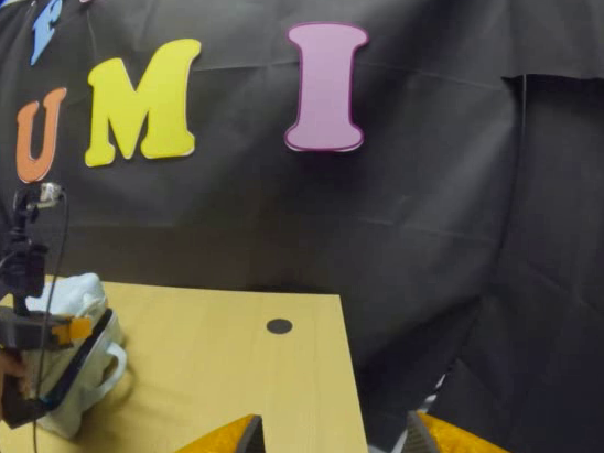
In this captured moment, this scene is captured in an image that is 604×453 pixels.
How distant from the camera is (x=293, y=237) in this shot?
839mm

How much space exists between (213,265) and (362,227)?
37.3 cm

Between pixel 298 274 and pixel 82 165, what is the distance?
25.42 inches

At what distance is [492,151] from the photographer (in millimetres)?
744

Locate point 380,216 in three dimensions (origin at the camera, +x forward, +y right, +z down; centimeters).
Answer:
(81.2, 17.8, -3.0)

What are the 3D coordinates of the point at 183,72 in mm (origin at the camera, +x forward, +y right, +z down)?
(745, -274, -418)

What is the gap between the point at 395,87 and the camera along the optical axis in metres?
0.725

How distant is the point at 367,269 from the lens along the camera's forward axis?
2.789ft

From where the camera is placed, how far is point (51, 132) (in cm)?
73.6

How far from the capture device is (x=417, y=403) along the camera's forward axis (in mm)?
964

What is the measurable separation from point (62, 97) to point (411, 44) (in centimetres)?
83.7

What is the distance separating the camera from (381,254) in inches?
32.90

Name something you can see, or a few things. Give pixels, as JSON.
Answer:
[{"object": "suitcase", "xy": [75, 364]}]

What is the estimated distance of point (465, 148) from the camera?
0.757m

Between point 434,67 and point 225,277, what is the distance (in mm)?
748
